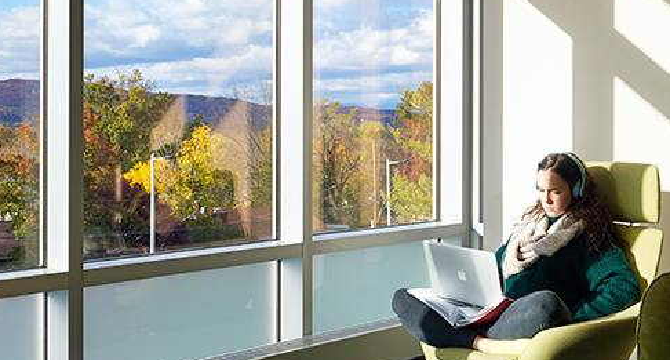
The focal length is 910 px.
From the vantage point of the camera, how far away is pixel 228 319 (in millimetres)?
4277

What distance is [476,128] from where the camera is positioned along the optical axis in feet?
17.9

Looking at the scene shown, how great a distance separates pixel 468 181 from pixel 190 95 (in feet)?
6.61

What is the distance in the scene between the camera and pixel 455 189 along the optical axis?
5.47m

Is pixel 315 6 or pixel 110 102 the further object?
pixel 315 6

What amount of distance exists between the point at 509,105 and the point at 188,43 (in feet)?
6.41

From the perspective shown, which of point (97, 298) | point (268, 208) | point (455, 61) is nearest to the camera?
point (97, 298)

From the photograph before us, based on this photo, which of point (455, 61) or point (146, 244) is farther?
point (455, 61)

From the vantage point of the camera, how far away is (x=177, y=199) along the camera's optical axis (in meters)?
4.07

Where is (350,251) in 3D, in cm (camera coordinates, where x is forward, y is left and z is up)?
(490, -8, -38)

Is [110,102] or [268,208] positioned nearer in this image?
[110,102]

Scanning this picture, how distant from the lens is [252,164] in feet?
14.6

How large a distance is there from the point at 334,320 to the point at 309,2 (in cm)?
165

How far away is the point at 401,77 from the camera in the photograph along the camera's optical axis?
5.24m

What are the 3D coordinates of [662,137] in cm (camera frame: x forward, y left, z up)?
(464, -155, 20)

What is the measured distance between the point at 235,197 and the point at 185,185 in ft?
1.07

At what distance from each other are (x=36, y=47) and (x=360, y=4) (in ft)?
6.56

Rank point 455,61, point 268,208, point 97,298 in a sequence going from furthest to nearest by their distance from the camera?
point 455,61 > point 268,208 > point 97,298

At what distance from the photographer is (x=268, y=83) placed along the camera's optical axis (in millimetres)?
4524

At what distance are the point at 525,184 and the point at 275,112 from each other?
147 centimetres

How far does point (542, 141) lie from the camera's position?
505 cm

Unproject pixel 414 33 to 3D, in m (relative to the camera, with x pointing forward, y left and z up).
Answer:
(5.31, -0.44, 0.83)

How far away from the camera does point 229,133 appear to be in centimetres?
432
